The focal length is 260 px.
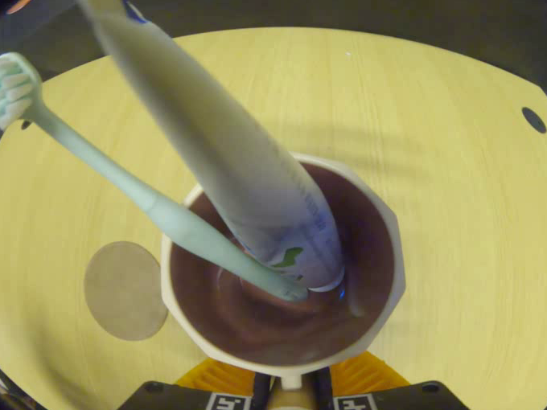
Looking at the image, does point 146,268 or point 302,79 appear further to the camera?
point 302,79

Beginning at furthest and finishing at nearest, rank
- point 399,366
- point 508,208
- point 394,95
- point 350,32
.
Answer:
point 350,32, point 394,95, point 508,208, point 399,366

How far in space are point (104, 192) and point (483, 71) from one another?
21.22 inches

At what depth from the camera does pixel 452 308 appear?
0.156 metres

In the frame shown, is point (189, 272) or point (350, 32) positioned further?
point (350, 32)

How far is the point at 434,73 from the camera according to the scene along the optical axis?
0.246 m

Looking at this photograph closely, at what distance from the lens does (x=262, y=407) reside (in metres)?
0.061

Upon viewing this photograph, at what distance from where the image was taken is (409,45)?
0.884 feet

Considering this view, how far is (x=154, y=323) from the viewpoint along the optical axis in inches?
6.67

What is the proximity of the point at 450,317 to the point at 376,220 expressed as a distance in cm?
16.0

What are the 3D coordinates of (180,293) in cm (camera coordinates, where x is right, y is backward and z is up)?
(-3.3, -8.1, -3.4)

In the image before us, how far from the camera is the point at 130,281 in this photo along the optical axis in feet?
0.595

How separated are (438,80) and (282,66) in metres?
0.194

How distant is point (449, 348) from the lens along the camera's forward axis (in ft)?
0.470

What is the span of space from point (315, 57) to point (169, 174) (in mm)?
224

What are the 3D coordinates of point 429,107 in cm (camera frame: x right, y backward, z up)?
(16.6, -22.5, 12.4)

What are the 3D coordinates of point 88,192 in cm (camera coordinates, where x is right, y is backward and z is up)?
(-19.0, -21.3, 1.7)

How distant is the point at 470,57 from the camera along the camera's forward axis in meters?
0.266

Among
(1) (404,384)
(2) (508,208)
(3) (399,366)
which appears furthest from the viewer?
(2) (508,208)

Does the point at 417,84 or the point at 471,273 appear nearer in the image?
the point at 471,273

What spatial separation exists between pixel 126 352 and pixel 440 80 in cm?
47.2

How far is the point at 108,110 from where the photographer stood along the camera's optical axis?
252mm

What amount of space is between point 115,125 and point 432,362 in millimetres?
405
